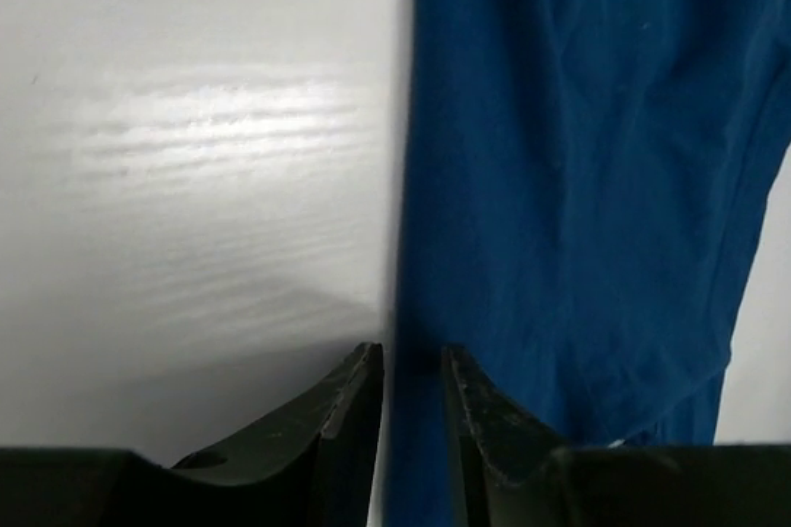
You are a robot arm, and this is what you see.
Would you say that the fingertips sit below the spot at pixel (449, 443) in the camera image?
no

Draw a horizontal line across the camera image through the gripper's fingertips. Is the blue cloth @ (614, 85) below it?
no

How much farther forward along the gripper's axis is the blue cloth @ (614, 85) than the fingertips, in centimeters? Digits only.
9.7

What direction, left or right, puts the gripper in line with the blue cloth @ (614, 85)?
right

